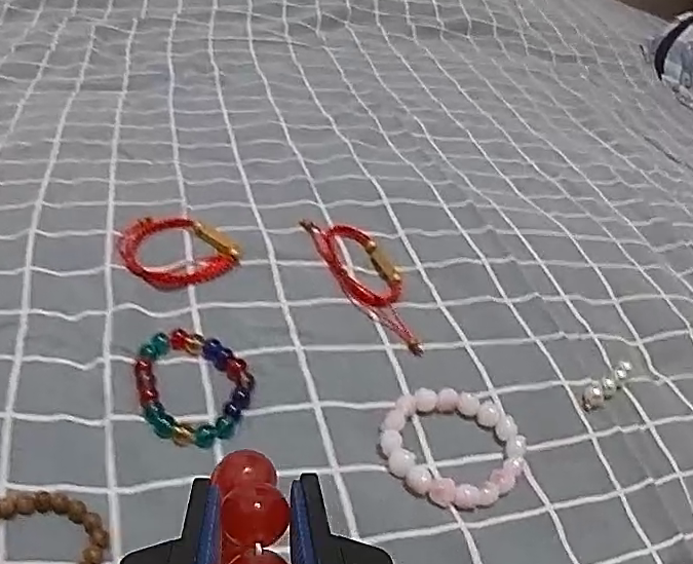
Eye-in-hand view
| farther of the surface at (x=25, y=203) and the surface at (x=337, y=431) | the surface at (x=25, y=203) |
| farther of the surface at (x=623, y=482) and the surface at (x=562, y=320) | the surface at (x=562, y=320) |
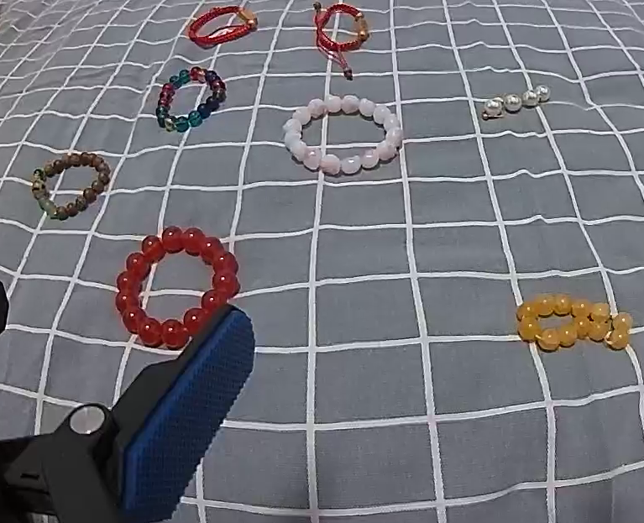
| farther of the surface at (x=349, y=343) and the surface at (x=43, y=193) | the surface at (x=43, y=193) |
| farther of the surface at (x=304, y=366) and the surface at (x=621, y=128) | the surface at (x=621, y=128) |
